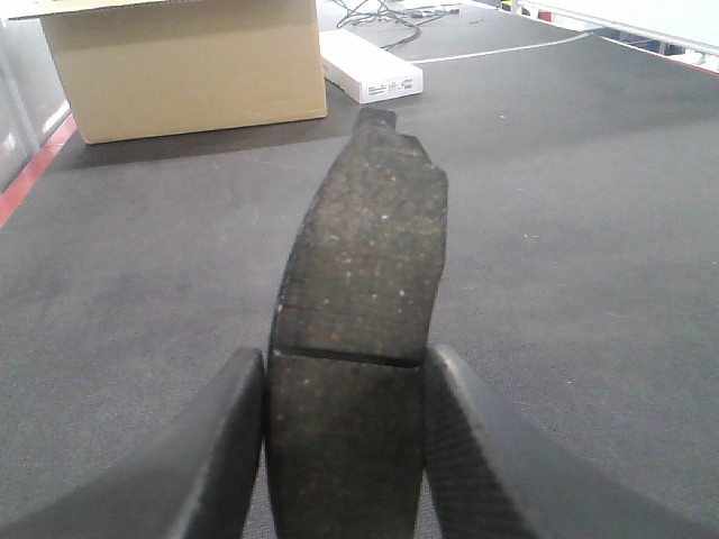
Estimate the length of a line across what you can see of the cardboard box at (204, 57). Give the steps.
True span ~ 43.2 cm
Edge pixels: (59, 74), (319, 45)
Apparent span = sqrt((319 - 59)**2 + (74 - 45)**2) = 262 px
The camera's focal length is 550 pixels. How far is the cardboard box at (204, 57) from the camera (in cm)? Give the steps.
Depth = focal length * true span / apparent span = 550 * 43.2 / 262 = 90.7 cm
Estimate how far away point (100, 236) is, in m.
0.696
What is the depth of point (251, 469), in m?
0.109
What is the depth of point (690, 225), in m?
0.605
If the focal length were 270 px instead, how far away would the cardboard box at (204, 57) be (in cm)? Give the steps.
Depth = focal length * true span / apparent span = 270 * 43.2 / 262 = 44.5 cm
